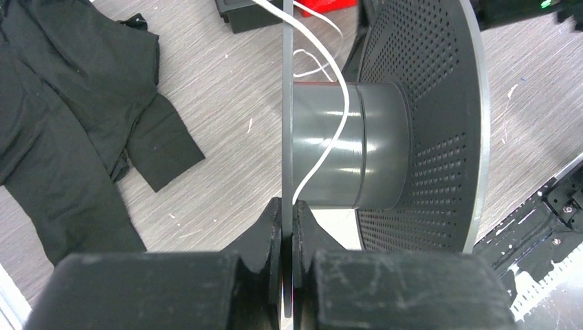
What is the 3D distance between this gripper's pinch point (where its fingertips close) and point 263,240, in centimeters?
6.1

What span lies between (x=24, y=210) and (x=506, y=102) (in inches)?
31.41

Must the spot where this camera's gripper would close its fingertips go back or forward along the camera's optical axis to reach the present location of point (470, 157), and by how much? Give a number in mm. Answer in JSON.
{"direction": "back", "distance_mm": 44}

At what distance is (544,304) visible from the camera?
1.530 ft

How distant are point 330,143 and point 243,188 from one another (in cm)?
33.3

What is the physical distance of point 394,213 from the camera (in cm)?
16.7

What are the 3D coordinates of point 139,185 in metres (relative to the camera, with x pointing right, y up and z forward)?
(-0.238, -0.030, 0.464)

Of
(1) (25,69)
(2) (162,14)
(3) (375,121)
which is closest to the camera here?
(3) (375,121)

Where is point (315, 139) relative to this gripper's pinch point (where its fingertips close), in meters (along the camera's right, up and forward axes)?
(0.015, 0.032, 0.005)

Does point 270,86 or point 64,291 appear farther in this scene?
point 270,86

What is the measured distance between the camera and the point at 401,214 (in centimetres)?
15.8

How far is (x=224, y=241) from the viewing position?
0.461 meters

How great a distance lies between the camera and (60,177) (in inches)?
17.45

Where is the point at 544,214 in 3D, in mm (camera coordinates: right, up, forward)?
(414, -79, 481)

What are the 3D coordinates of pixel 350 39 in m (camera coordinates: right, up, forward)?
(0.101, 0.216, 0.502)

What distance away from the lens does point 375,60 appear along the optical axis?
0.197m

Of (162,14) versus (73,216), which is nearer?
(73,216)

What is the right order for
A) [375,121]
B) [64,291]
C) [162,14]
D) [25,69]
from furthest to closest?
[162,14] > [25,69] > [375,121] > [64,291]

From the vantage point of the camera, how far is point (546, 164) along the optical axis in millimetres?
492

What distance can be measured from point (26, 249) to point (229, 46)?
1.468ft

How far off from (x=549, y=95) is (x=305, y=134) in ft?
1.871

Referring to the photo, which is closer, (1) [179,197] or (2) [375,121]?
(2) [375,121]

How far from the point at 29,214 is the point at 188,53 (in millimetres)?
349

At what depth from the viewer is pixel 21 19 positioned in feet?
1.336

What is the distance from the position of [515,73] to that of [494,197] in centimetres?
22.0

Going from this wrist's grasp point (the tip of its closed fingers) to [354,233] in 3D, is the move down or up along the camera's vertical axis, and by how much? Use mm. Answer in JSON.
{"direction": "down", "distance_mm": 87}

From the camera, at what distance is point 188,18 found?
1.622ft
